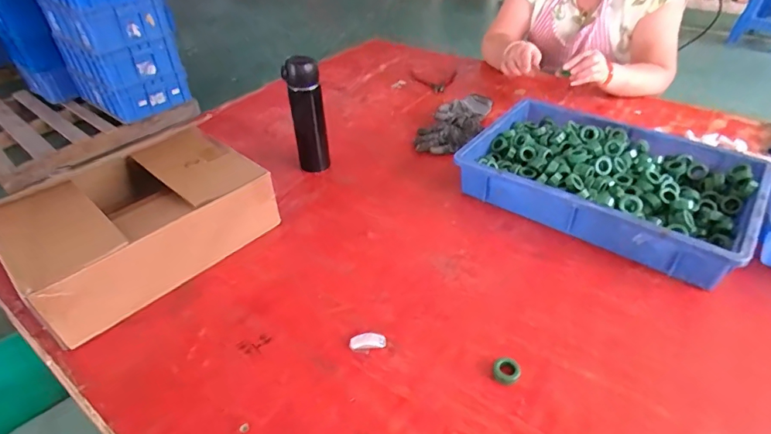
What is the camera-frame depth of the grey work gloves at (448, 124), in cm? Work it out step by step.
Opposite edges: (418, 151), (486, 96)
Real size across the line of sight ≈ 19.5 cm
Apparent size = √((486 − 418)² + (151 − 96)²) = 87 px
Focal length ≈ 460 px
Depth = focal length × real size / apparent size = 460 × 19.5 / 87 = 103.1 cm
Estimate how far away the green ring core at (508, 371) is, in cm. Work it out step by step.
Opposite edges: (491, 371), (521, 371)
Real size across the line of sight ≈ 3.5 cm
Apparent size = 521 − 491 = 30 px
Depth = focal length × real size / apparent size = 460 × 3.5 / 30 = 53.7 cm
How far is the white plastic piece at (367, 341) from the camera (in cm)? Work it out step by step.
Opposite edges: (348, 343), (386, 339)
Real size across the line of sight ≈ 4.8 cm
Apparent size = √((386 − 348)² + (343 − 339)²) = 38 px
Depth = focal length × real size / apparent size = 460 × 4.8 / 38 = 58.1 cm
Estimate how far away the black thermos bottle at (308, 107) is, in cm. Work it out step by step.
Opposite edges: (297, 55), (313, 172)
Real size across the line of sight ≈ 22.2 cm
Apparent size = √((313 − 297)² + (172 − 55)²) = 118 px
Depth = focal length × real size / apparent size = 460 × 22.2 / 118 = 86.5 cm
